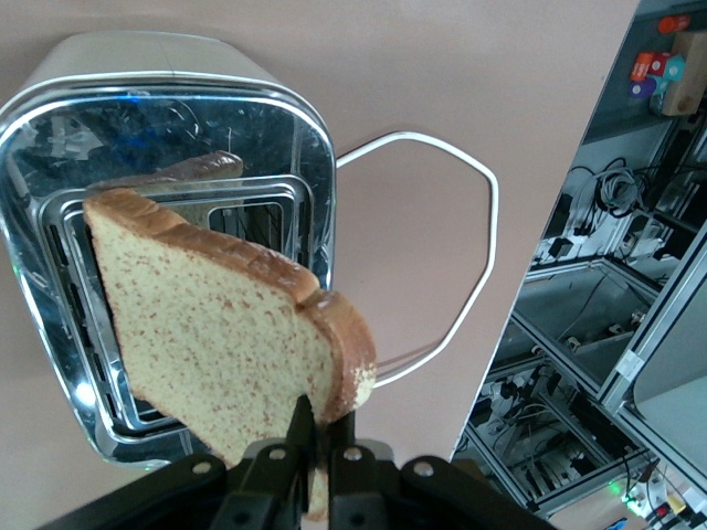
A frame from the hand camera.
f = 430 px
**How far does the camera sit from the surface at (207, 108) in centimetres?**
17.7

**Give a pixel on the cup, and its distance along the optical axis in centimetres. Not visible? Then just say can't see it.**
can't see it

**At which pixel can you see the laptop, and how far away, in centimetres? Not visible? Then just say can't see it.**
can't see it

